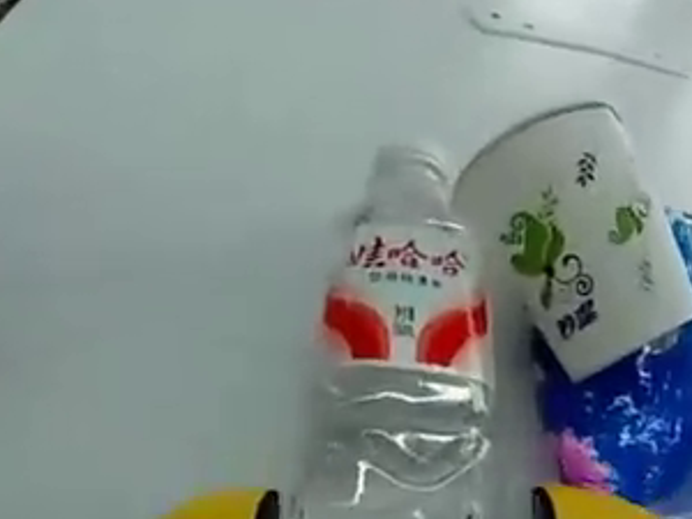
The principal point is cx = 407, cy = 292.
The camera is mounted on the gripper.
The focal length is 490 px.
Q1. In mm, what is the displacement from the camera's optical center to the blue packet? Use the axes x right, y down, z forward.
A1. [85, 54, 152]

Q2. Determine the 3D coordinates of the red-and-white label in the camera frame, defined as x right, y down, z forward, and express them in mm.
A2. [-1, 7, 125]

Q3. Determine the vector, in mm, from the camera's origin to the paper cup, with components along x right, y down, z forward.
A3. [47, -22, 144]

